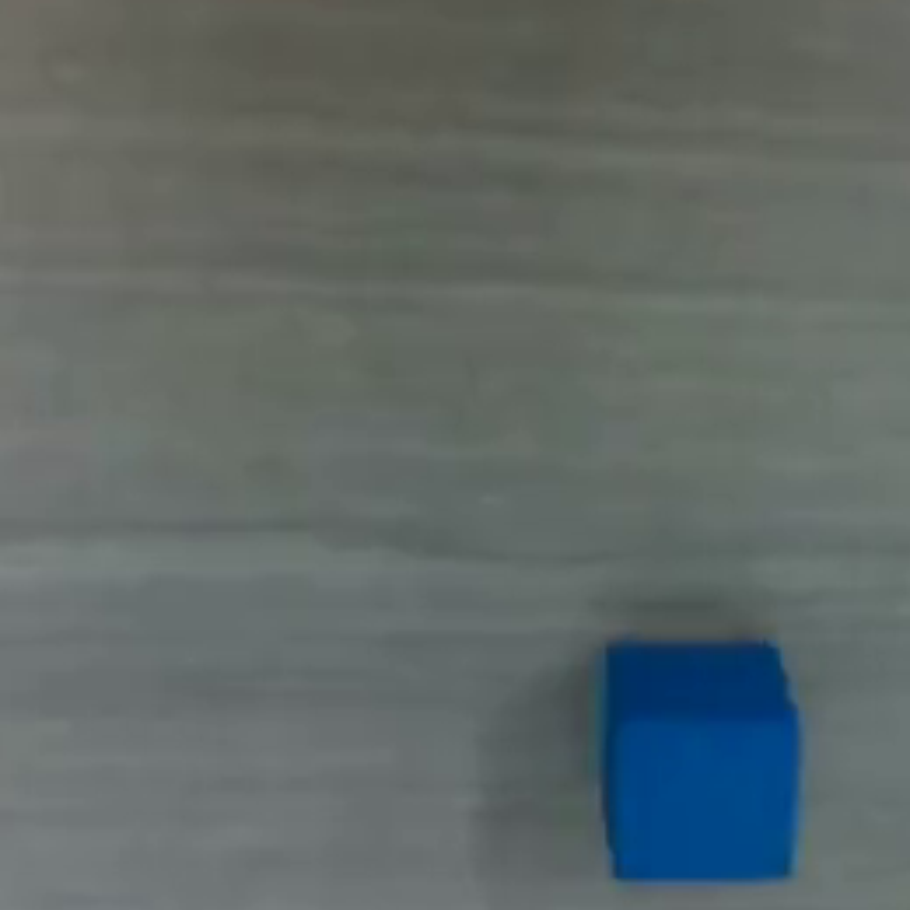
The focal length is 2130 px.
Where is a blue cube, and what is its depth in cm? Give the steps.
Position in the image: (701, 719)
Opposite edges: (701, 645), (701, 880)
Apparent span = 880 - 645 = 235 px
True span ≈ 3.4 cm
Distance from the camera = focal length × true span / apparent span = 2130 × 3.4 / 235 = 30.8 cm
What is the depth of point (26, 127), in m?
0.281
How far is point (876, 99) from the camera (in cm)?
29.1
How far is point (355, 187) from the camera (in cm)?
28.8
